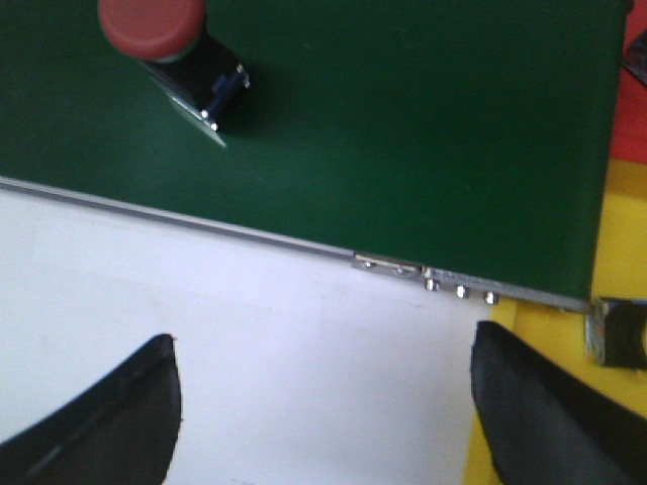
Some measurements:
<question>What's the along-axis gap between the gripper tips and the yellow tray near column 622, row 244 (m)? Leave out the unit.</question>
<answer>0.181</answer>
<question>What's the along-axis gap between the gripper tips and the red button near column 167, row 45 (m)? Leave out the unit.</question>
<answer>0.090</answer>
<question>What's the along-axis gap between the gripper tips and the red tray near column 632, row 136 (m)? Leave out the unit.</question>
<answer>0.212</answer>
<question>To center the gripper on the yellow tray near column 622, row 244, go left or right?</question>
<answer>right</answer>
<question>what's the side-to-side gap from the fingers to the red button near column 167, row 45
In m, please. Leave out the unit. Use signs: + is right.</question>
<answer>-0.058</answer>
<question>Is the red tray near column 632, row 136 sitting left or right of the fingertips?</question>
<answer>right</answer>
